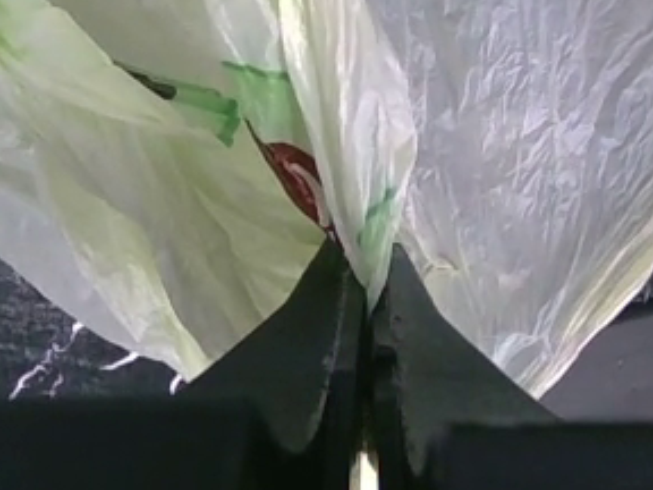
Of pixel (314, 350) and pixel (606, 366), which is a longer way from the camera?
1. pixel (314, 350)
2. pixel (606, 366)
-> 2
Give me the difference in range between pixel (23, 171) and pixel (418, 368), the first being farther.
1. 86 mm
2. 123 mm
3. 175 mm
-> 2
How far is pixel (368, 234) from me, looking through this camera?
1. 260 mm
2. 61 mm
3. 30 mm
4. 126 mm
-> 4
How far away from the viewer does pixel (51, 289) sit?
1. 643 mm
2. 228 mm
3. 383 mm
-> 2
